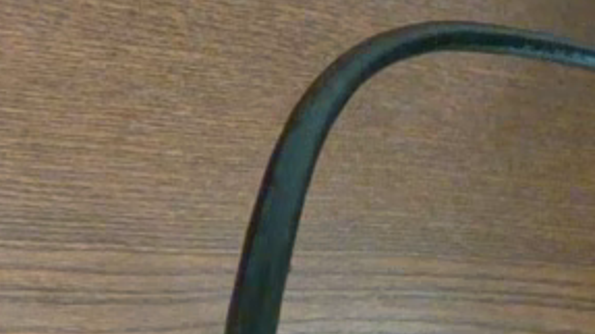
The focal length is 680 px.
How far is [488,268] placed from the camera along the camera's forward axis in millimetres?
247

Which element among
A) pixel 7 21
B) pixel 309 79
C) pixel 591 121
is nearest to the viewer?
pixel 7 21

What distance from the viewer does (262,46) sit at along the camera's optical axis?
0.221 m

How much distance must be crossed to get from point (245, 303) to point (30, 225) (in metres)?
0.142

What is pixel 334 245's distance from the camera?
232 mm

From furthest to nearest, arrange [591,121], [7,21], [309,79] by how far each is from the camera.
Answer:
[591,121] > [309,79] > [7,21]

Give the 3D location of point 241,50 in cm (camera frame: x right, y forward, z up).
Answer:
(-1.8, 21.9, 3.7)

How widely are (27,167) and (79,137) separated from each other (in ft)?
0.060

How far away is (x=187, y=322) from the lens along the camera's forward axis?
0.220 metres

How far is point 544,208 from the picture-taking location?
0.251 meters

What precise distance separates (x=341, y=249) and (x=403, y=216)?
2.5 centimetres

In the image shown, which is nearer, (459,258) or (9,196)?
(9,196)

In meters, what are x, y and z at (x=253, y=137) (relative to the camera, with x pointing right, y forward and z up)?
(-0.015, 0.222, 0.009)

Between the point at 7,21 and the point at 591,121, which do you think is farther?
the point at 591,121

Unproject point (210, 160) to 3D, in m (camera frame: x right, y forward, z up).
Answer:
(-0.029, 0.219, 0.002)

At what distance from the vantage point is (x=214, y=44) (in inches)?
8.54

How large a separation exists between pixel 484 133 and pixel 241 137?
0.282 feet

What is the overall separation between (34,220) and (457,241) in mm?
145

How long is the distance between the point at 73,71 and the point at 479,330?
0.168 metres

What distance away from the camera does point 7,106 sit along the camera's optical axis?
20.2 cm

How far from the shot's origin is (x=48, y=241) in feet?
0.680

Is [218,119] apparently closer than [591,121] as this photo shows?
Yes

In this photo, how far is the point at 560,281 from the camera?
0.255m
